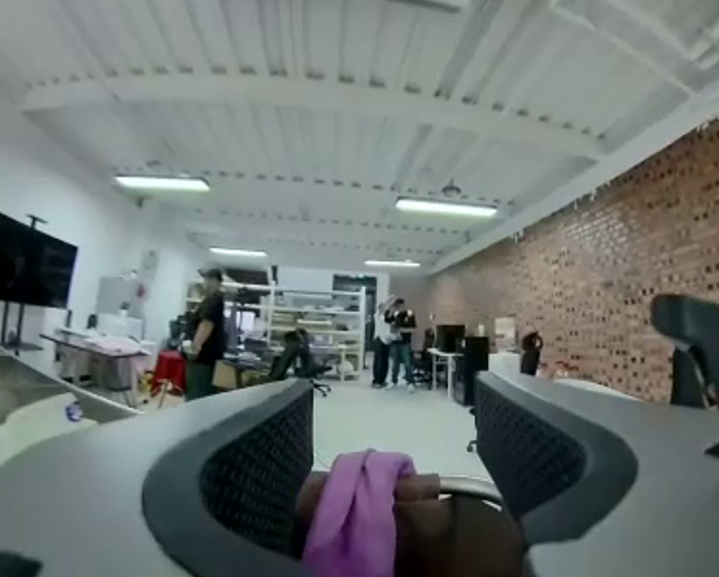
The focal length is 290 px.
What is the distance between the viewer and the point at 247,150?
295.7 cm

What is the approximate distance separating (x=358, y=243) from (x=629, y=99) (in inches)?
166.95

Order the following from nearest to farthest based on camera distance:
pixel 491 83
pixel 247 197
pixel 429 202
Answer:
pixel 491 83 → pixel 429 202 → pixel 247 197

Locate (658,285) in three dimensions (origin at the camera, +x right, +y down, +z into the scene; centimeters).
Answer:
(230.5, 9.0, 159.7)

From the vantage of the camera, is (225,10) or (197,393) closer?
(225,10)

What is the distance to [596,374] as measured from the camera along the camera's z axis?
2.240 meters

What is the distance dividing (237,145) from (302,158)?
0.746 meters

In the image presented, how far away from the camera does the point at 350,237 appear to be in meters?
4.958

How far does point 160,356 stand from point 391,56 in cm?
376.0

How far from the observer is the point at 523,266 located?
3580mm

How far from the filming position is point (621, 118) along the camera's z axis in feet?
5.468

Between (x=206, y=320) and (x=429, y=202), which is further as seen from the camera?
(x=429, y=202)

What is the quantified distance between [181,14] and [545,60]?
8.107ft

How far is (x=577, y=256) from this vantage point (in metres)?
2.564

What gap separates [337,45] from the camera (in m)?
1.499

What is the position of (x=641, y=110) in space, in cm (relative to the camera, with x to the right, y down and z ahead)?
(240.7, -143.2, 148.6)

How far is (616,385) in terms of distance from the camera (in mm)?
2009
